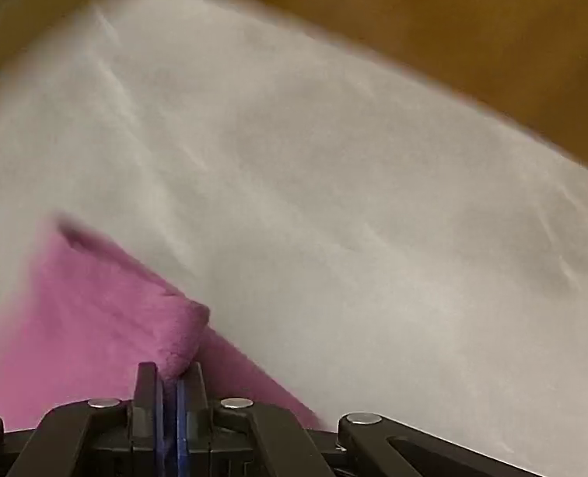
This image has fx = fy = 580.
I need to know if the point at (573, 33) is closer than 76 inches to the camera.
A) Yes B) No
A

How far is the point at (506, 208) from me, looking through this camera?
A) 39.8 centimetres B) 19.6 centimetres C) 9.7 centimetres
B

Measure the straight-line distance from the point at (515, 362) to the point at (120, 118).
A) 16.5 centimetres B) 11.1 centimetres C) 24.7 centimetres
C

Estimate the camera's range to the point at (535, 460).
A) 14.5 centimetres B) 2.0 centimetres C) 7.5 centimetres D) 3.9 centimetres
A

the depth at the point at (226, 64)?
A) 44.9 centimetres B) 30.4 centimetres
B

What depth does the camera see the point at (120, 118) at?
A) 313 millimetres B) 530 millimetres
A

